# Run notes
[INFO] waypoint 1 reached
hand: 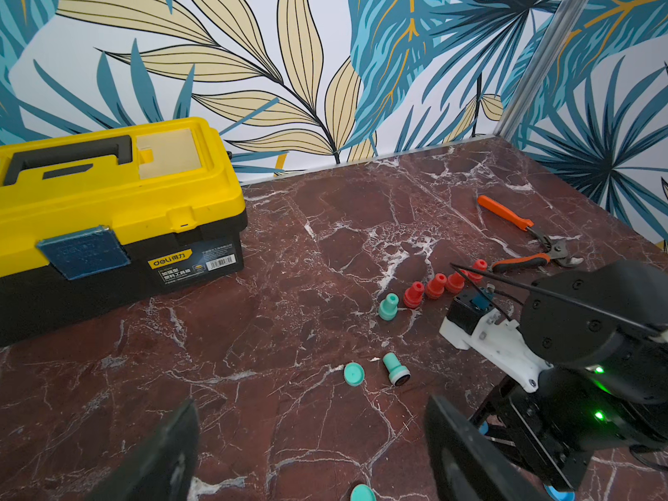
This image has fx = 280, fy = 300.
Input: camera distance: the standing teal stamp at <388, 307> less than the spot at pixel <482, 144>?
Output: Yes
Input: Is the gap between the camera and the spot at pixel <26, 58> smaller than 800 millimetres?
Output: Yes
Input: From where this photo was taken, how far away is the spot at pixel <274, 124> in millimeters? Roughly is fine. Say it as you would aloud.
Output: Five hundred seventy millimetres
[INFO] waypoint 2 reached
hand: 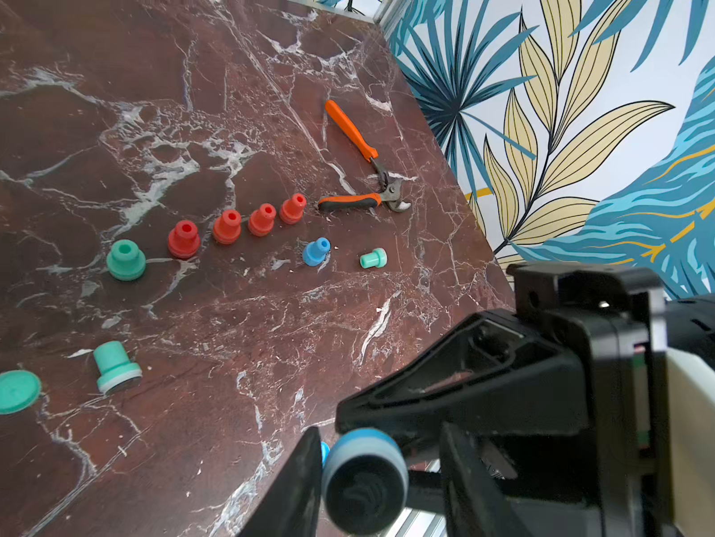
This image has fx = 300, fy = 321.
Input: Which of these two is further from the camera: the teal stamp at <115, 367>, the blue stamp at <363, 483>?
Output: The teal stamp
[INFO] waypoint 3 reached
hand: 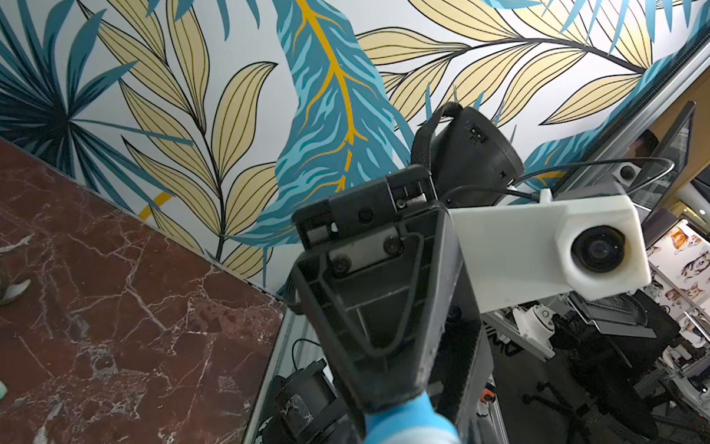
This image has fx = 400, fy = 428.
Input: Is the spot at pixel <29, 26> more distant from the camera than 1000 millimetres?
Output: No
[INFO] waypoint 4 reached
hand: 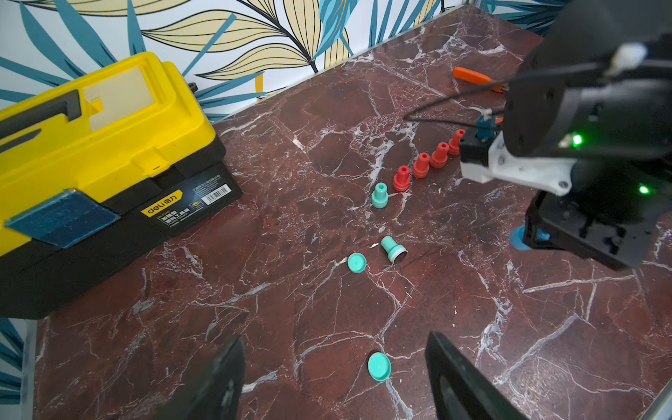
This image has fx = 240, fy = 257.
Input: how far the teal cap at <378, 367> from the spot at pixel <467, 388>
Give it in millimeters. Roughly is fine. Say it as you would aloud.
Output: Two hundred fifty millimetres
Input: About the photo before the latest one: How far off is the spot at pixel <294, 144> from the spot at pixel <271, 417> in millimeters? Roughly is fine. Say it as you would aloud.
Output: Four hundred four millimetres
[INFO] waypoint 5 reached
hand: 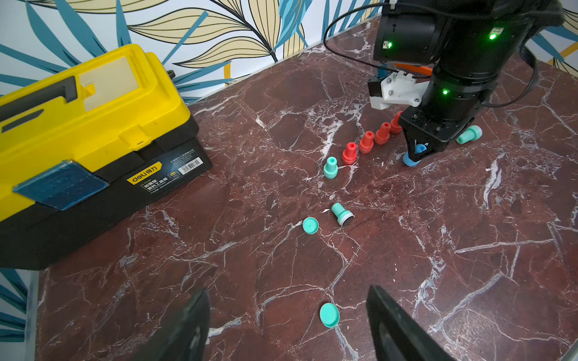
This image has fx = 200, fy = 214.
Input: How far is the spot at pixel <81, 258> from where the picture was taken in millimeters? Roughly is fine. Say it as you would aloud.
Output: Three hundred fifty-one millimetres
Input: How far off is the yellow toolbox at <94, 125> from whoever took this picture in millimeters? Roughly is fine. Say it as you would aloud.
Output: Two hundred forty-nine millimetres
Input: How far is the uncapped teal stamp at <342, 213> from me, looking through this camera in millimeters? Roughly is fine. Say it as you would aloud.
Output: Three hundred twenty-seven millimetres
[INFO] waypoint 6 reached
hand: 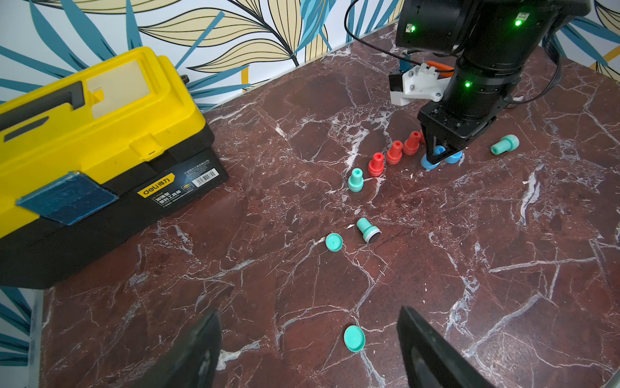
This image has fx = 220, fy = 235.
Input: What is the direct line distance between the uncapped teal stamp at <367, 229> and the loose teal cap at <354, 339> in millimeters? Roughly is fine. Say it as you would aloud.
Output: One hundred thirty-eight millimetres
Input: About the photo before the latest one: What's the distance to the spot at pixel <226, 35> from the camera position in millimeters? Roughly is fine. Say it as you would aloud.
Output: Four hundred ninety-two millimetres
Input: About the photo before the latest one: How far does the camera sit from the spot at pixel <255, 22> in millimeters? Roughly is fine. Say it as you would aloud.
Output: Five hundred ten millimetres
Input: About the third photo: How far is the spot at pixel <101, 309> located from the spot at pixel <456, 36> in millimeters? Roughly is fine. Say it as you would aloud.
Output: Six hundred twenty-eight millimetres
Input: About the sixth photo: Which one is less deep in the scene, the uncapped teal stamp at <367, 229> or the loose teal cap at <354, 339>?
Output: The loose teal cap
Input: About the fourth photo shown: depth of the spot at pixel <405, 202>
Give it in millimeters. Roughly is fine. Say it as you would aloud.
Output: Three hundred eighty-six millimetres
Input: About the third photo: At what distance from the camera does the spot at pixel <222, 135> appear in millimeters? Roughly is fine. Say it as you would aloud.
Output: Seven hundred nineteen millimetres
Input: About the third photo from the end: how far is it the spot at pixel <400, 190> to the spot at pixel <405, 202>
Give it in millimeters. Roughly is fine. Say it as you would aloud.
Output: Twenty-one millimetres
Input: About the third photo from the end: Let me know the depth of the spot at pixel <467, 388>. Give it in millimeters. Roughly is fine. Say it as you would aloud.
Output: Sixty-six millimetres
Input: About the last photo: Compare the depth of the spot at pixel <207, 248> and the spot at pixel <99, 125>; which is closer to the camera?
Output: The spot at pixel <99, 125>
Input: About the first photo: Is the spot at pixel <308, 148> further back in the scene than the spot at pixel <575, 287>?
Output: Yes
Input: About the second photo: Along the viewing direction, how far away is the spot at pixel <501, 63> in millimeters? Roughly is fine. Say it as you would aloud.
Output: Five hundred seventy-three millimetres
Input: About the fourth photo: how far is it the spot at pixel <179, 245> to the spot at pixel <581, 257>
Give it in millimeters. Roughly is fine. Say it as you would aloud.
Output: Four hundred ninety millimetres
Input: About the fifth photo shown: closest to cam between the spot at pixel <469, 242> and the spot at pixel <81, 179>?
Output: The spot at pixel <81, 179>
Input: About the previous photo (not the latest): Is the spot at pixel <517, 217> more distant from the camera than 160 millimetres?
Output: Yes
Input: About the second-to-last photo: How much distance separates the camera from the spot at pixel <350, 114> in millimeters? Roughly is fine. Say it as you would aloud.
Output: Four hundred fifty-six millimetres
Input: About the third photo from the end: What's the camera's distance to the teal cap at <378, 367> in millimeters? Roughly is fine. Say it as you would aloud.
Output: Two hundred eighty millimetres
